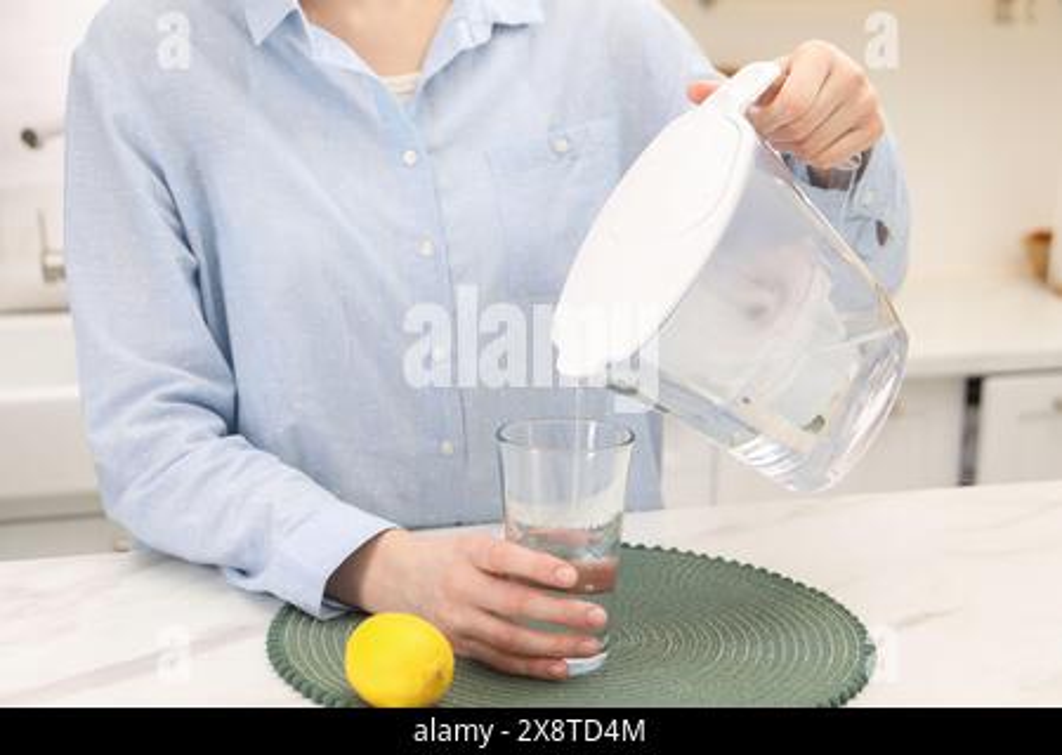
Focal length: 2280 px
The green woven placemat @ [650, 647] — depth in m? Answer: 1.48 m from the camera.
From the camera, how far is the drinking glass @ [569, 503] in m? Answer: 1.42 m, roughly.
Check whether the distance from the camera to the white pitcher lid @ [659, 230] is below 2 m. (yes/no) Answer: Yes
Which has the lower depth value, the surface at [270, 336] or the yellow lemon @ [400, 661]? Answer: I'd say the yellow lemon @ [400, 661].
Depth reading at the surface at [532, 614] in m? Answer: Approximately 1.42 m.
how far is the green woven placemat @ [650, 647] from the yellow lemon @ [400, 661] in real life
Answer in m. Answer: They're about 0.19 m apart.
